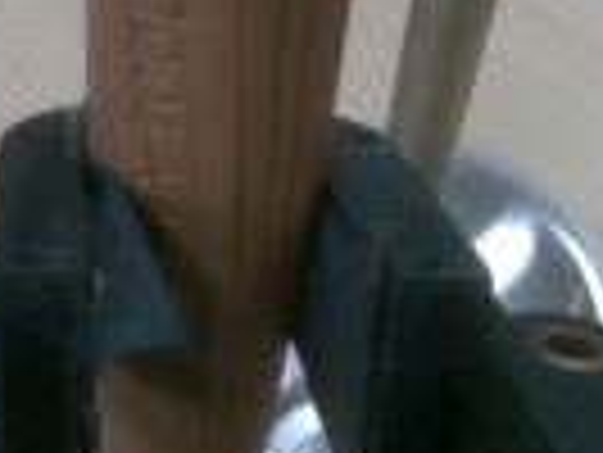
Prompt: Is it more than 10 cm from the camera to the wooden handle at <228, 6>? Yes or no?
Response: No.

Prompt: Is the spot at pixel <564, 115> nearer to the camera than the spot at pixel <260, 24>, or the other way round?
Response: spot at pixel <260, 24>

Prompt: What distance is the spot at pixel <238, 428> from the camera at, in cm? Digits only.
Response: 11

